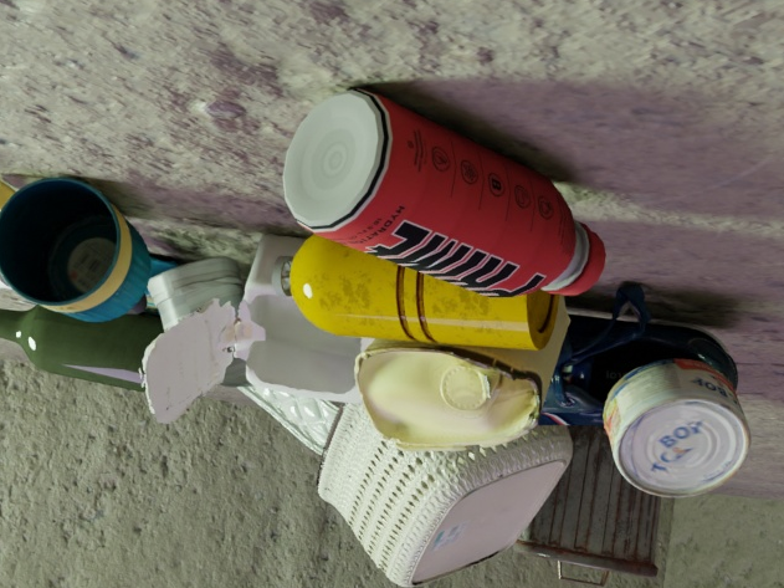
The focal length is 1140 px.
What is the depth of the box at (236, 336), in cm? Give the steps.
Edges: (144, 351), (360, 351)
Actual size ≈ 14.9 cm
Size in the image = 360 − 144 = 216 px
Depth = focal length × actual size ÷ size in the image = 1140 × 14.9 ÷ 216 = 78.6 cm
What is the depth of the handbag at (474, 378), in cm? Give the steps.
Edges: (356, 383), (565, 336)
Actual size ≈ 13.6 cm
Size in the image = √((565 − 356)² + (383 − 336)²) = 214 px
Depth = focal length × actual size ÷ size in the image = 1140 × 13.6 ÷ 214 = 72.4 cm
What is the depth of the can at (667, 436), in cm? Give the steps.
Edges: (604, 430), (749, 430)
Actual size ≈ 9.5 cm
Size in the image = 749 − 604 = 145 px
Depth = focal length × actual size ÷ size in the image = 1140 × 9.5 ÷ 145 = 74.7 cm
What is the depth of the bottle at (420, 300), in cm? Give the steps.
Edges: (288, 273), (549, 339)
Actual size ≈ 15.8 cm
Size in the image = √((549 − 288)² + (339 − 273)²) = 269 px
Depth = focal length × actual size ÷ size in the image = 1140 × 15.8 ÷ 269 = 67.0 cm
